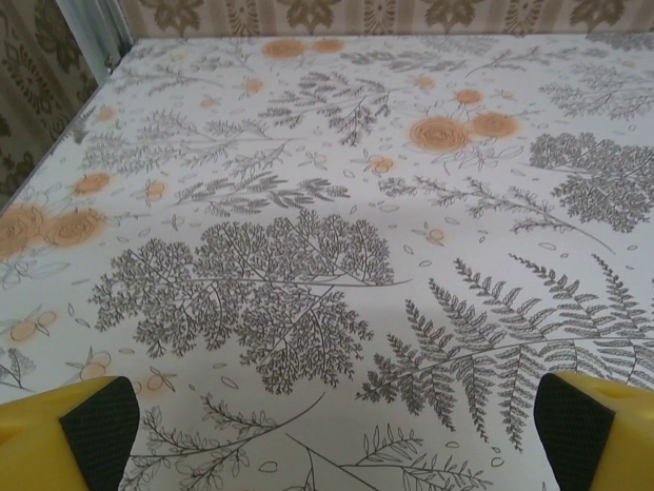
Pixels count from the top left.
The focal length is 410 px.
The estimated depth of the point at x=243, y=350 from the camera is 190mm.
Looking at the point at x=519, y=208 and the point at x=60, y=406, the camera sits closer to the point at x=60, y=406.
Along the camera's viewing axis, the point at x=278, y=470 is 157mm out.
